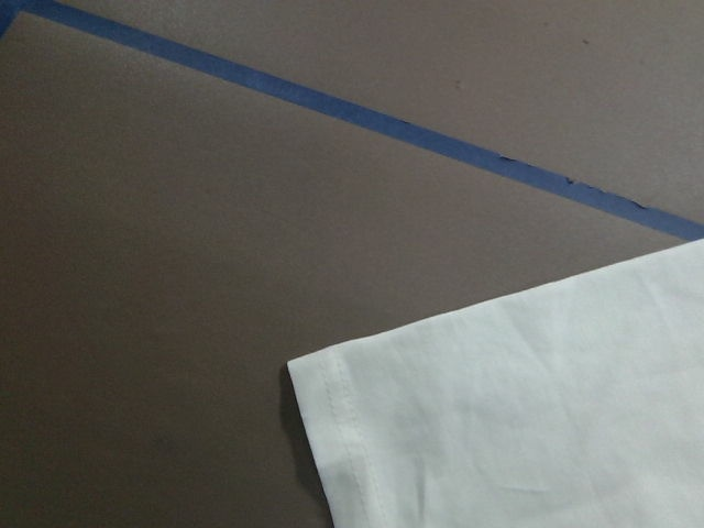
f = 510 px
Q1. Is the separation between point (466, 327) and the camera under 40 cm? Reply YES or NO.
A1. YES.

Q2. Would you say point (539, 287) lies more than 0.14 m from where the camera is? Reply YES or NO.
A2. YES.

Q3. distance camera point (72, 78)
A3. 22.2 cm.

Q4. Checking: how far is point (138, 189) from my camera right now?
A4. 21.0 cm.

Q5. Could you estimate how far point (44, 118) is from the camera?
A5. 21.6 cm.

